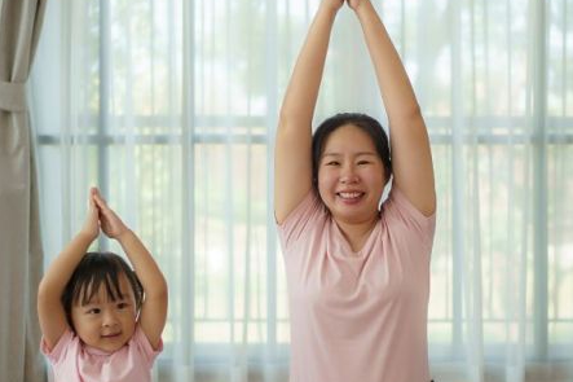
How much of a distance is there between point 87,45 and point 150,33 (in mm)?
264

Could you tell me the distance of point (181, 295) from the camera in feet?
12.1

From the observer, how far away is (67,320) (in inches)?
79.5

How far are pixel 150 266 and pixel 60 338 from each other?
25 centimetres

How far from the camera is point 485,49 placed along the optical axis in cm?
369

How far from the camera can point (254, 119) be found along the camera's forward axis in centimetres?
374

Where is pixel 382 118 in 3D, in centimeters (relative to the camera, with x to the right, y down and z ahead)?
(39, -30, 373)

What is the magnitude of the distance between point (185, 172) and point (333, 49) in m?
0.78

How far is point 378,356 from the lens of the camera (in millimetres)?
1951

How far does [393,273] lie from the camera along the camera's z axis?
1983 millimetres

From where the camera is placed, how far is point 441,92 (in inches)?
146

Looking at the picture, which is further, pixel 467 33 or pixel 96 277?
pixel 467 33

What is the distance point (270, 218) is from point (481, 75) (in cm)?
104

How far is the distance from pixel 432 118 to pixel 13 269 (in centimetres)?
178

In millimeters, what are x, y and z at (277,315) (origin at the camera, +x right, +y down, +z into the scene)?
(-37, 510, 3699)

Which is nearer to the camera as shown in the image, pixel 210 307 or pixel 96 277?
pixel 96 277

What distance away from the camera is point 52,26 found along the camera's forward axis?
382 cm

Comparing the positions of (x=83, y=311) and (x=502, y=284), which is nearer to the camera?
(x=83, y=311)

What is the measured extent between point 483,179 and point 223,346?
1.27 m

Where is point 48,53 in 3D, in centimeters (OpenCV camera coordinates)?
(-98, -56, 382)

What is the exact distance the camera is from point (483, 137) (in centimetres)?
370
